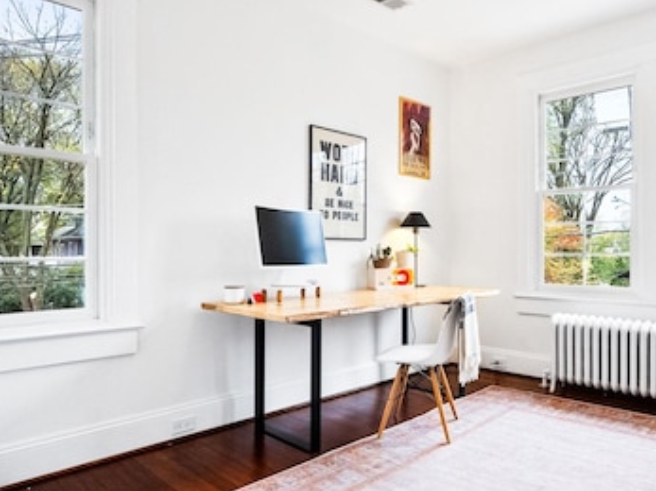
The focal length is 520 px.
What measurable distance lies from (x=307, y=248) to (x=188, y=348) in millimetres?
940

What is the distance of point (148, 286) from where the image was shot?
10.3ft

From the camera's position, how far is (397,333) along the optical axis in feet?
14.4

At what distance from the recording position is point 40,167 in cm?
293

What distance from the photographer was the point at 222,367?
3.40 meters

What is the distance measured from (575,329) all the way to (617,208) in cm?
103

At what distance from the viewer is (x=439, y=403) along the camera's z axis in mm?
2935

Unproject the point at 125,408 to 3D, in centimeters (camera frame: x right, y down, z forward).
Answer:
(-106, 90, 305)

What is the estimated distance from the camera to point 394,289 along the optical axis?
13.0 feet

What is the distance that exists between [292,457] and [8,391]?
1365 millimetres

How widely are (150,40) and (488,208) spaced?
9.66 feet

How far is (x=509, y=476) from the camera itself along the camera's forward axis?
2377mm

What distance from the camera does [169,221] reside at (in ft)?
10.6

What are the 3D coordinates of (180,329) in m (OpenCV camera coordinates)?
(-0.83, 0.50, 3.26)

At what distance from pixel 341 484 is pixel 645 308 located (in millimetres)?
2612

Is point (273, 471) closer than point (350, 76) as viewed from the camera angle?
Yes

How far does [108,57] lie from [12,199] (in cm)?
87

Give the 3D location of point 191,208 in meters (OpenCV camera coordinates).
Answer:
(-0.77, -0.21, 3.32)

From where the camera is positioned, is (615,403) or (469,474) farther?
(615,403)

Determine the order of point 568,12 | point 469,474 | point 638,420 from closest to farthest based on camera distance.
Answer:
1. point 469,474
2. point 638,420
3. point 568,12

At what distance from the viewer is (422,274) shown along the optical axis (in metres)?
4.71

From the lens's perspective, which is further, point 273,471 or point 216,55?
point 216,55

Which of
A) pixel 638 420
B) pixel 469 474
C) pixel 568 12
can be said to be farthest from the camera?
pixel 568 12
